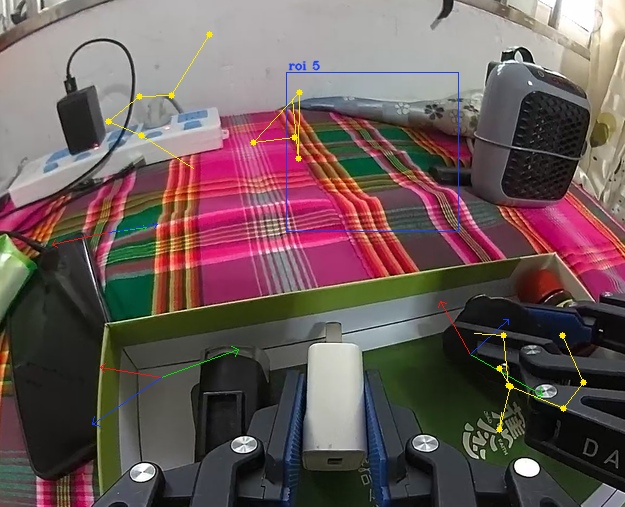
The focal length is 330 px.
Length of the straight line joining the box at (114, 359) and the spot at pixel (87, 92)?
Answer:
About 299 mm.
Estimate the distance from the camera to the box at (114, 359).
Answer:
About 107 mm.
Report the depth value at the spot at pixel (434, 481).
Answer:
About 57 mm.
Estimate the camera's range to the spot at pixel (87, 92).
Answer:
About 257 mm.
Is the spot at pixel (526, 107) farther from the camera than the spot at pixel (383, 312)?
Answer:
Yes.
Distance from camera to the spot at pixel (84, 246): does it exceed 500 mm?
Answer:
No.
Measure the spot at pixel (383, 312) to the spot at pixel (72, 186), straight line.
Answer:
About 322 mm.
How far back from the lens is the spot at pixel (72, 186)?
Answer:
About 275 mm.
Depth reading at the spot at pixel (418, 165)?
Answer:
About 313 mm.
